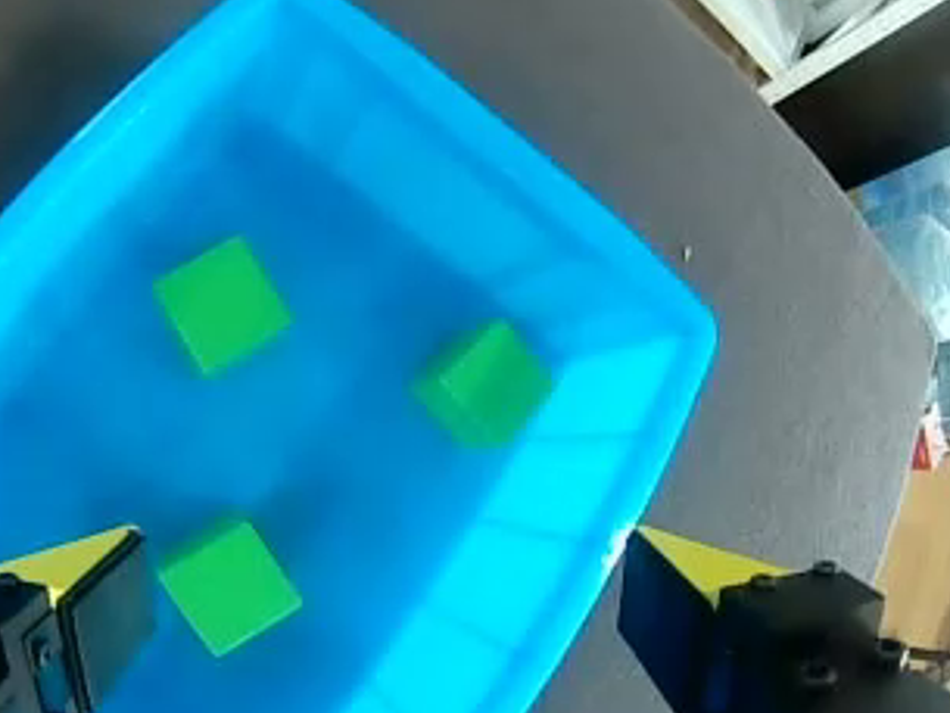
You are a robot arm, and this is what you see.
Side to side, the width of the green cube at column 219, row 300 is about twenty-nine millimetres.
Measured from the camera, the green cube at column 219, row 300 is one hundred seventy-four millimetres away.
